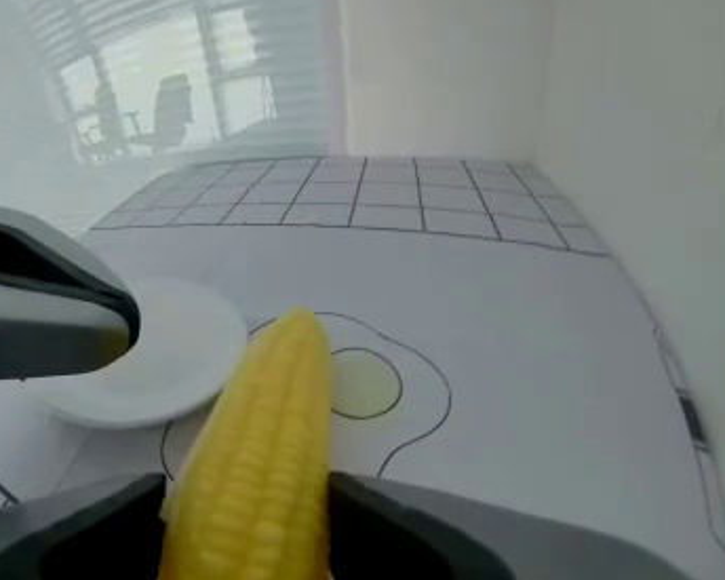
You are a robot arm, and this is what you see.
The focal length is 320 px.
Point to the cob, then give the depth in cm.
(251, 486), 7.1 cm
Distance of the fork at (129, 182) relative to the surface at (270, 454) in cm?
Not visible.
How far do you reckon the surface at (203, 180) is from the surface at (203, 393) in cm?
~39.9 cm.
